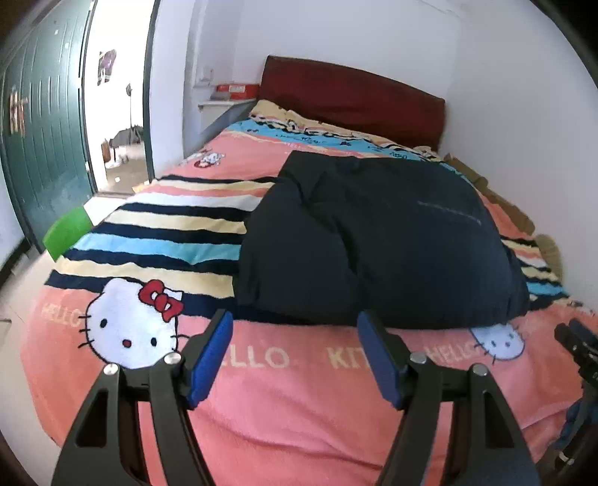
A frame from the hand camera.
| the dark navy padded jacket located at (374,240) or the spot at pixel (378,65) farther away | the spot at pixel (378,65) |
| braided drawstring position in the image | not in view |
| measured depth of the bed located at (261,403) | 19.1 centimetres |
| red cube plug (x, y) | no red cube plug in view |
